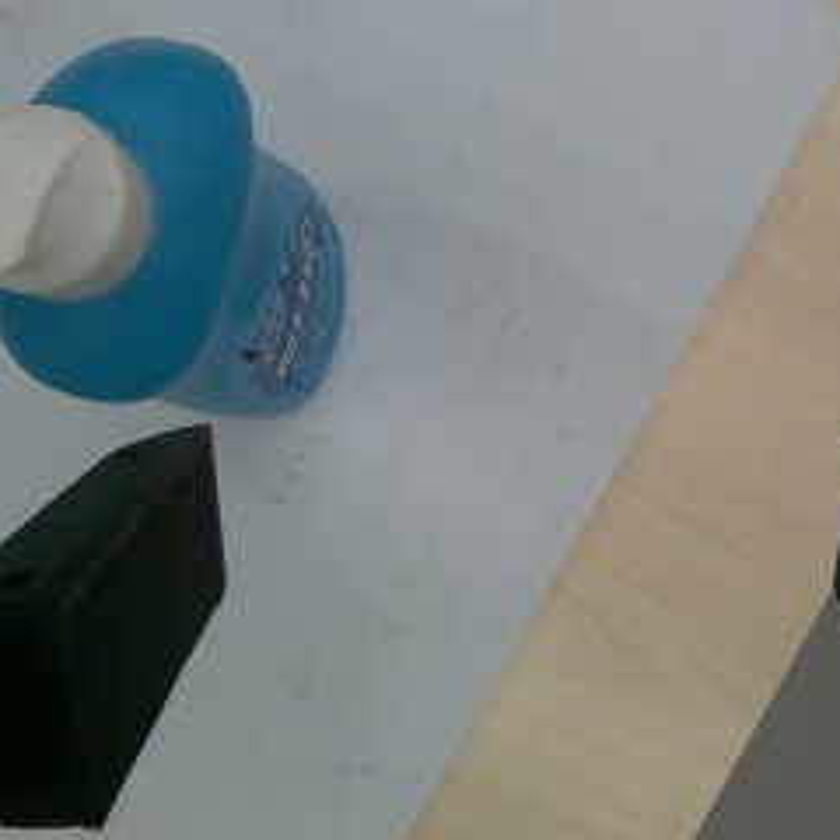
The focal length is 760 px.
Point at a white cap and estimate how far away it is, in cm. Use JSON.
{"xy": [47, 211], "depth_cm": 12.4}
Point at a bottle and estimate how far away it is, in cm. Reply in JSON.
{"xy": [145, 236], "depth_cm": 14.3}
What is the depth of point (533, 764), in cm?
32.6
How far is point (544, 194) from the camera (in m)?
0.319
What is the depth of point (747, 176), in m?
0.319
